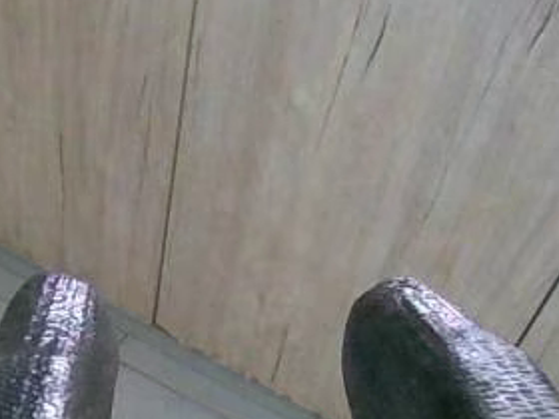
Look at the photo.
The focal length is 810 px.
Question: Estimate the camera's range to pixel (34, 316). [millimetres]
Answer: It's 84 millimetres away.

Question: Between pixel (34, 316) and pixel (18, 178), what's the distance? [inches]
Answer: About 35.4 inches, straight-line.

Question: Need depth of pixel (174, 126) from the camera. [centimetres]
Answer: Roughly 79.8 centimetres from the viewpoint.

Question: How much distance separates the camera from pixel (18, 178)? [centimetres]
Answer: Its depth is about 93.6 centimetres.

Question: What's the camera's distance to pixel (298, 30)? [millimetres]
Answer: The depth is 683 millimetres.

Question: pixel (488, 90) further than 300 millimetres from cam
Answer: Yes

